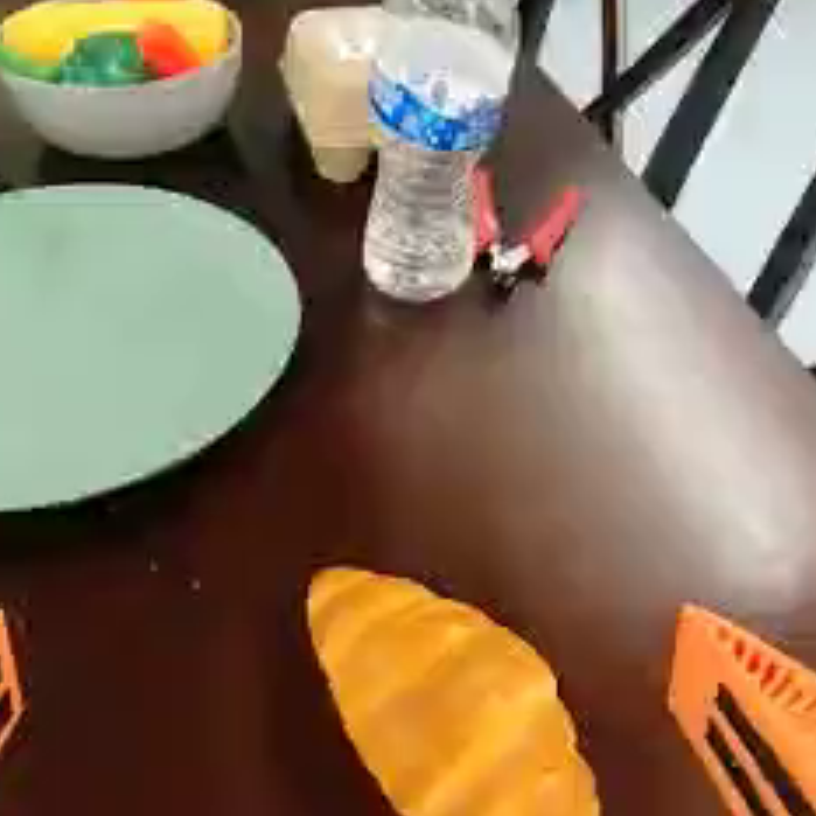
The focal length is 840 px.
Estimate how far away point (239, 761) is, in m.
0.285
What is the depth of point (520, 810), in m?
0.239
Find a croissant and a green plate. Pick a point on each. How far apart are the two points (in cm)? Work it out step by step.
Croissant: pixel (457, 719), depth ≈ 25.0 cm
Green plate: pixel (43, 344), depth ≈ 42.8 cm
Gap across the image ≈ 23.3 cm
Depth gap = 42.8 − 25.0 = 17.8 cm
Straight-line distance = √(gap across the image² + depth gap²) = √(23.3² + 17.8²) = 29.3 cm
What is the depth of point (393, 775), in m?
0.252
